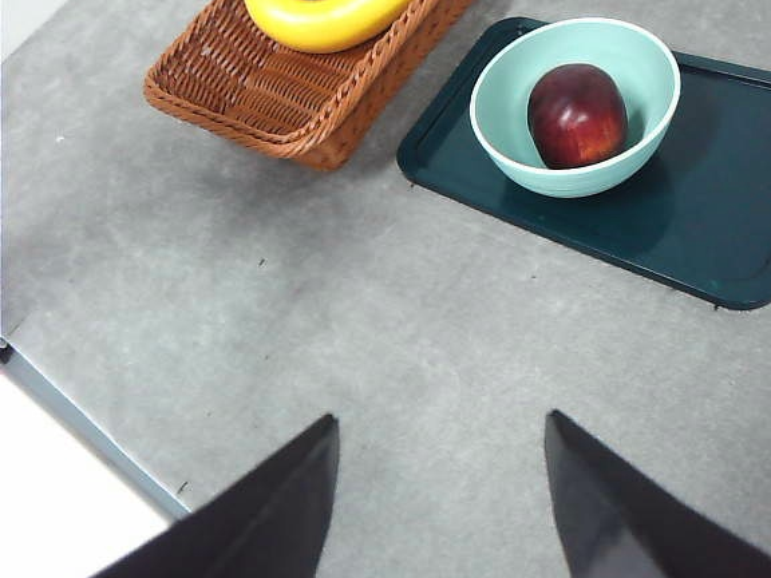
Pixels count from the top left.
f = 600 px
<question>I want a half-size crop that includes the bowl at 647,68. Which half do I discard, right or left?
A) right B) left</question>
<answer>B</answer>
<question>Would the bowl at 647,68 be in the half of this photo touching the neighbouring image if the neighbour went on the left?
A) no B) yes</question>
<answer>A</answer>
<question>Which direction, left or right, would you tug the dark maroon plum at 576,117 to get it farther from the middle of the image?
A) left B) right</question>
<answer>B</answer>
